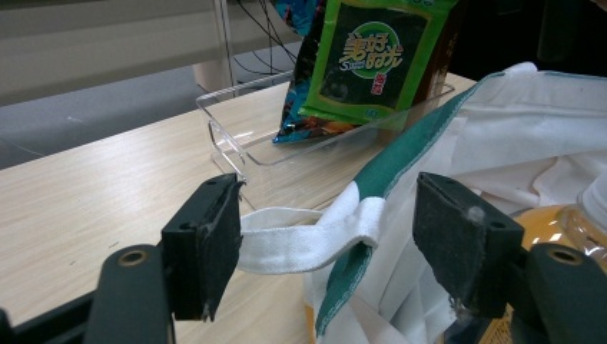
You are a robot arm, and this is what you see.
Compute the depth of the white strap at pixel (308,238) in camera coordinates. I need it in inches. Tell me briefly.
Roughly 6.2 in.
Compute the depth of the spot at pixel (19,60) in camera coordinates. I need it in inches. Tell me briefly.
Roughly 44.2 in.
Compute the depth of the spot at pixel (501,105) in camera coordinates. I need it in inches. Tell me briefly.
Roughly 9.2 in.
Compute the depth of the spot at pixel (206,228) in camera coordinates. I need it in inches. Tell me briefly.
Roughly 2.8 in.
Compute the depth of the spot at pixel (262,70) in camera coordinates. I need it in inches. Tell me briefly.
Roughly 82.4 in.
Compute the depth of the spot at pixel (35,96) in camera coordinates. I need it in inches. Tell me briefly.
Roughly 47.5 in.
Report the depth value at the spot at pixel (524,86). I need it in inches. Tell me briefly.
Around 8.8 in.
